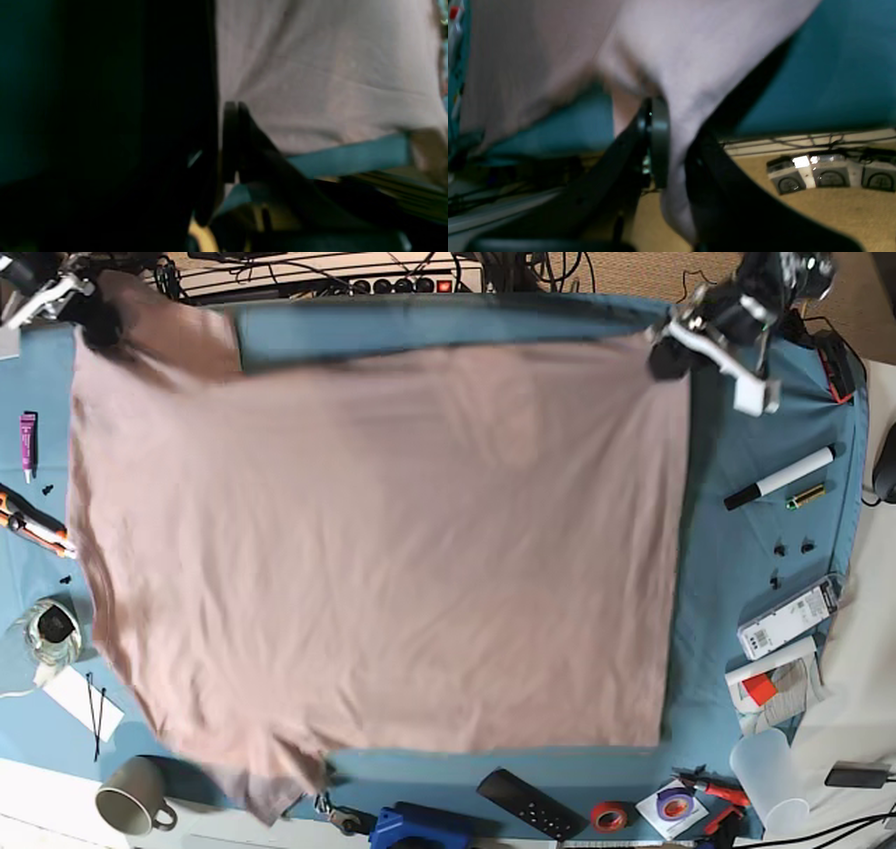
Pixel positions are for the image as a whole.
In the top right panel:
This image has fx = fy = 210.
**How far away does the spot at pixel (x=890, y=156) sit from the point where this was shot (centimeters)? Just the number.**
71.2

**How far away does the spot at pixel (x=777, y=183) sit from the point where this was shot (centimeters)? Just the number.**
88.4

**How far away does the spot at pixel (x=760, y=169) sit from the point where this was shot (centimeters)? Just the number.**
94.9

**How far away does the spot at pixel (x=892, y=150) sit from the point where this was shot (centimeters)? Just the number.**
71.6

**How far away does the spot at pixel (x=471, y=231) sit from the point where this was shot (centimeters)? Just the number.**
25.1

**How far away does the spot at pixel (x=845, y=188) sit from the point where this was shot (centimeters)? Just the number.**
78.1

